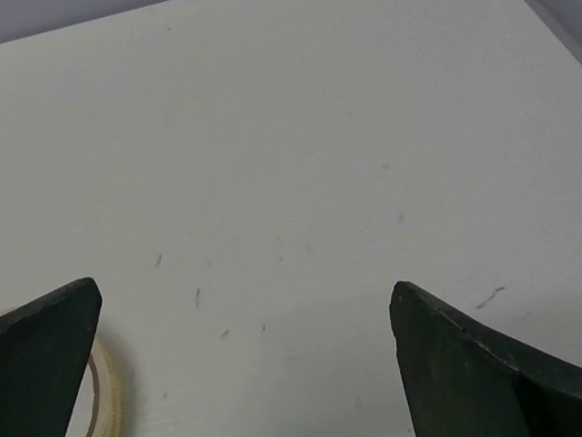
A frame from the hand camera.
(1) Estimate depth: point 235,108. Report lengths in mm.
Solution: 362 mm
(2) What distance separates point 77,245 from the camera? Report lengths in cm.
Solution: 30.8 cm
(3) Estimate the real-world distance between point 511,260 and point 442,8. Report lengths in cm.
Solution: 22.4 cm
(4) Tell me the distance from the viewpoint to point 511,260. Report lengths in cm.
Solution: 26.2 cm
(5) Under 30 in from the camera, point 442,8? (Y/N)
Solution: Y
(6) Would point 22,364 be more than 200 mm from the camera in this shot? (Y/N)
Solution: N
